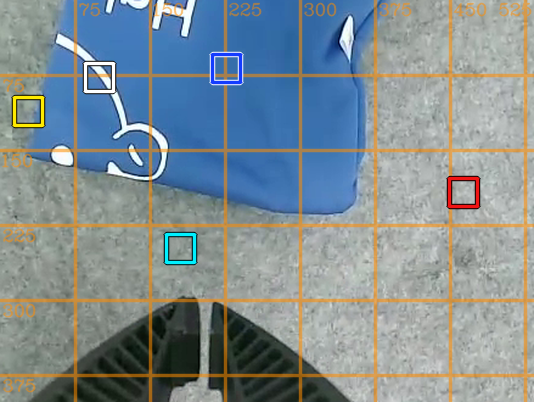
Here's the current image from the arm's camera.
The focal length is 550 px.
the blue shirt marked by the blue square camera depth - 25.3 centimeters
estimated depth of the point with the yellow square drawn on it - 25.2 centimeters
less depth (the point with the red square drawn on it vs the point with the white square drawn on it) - The point with the white square drawn on it
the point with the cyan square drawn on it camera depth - 27.3 centimeters
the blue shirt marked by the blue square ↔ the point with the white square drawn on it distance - 5.7 centimeters
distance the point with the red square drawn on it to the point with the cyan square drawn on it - 15.9 centimeters
